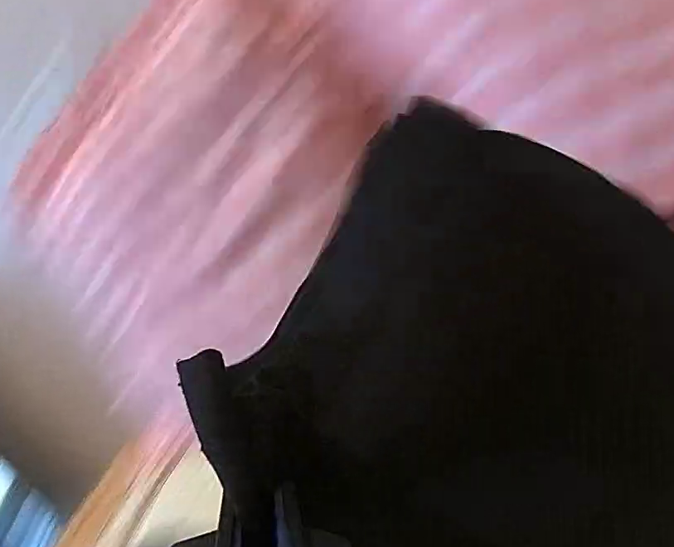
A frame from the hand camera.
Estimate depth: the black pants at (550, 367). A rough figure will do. 15 cm
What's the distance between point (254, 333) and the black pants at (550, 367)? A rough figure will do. 38 cm
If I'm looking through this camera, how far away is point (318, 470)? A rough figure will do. 12 cm
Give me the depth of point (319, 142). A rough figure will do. 46 cm
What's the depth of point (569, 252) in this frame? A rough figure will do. 17 cm
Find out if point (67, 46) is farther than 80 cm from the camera No
